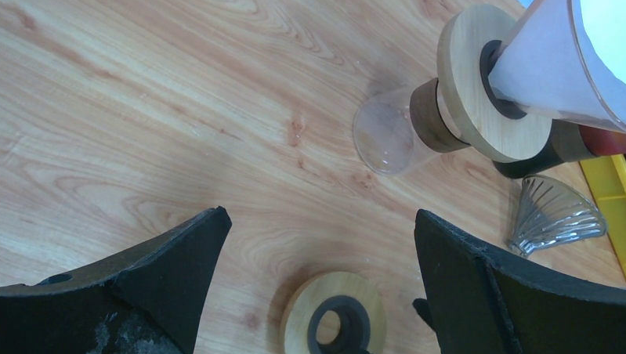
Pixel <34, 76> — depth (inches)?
approximately 9.2 in
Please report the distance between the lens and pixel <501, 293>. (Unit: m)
approximately 0.078 m
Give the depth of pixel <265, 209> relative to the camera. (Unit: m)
approximately 0.294 m
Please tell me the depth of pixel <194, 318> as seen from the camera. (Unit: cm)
approximately 11.8 cm
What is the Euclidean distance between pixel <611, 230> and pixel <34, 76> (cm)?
approximately 79.3 cm
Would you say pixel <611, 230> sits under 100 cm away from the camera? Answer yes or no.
yes
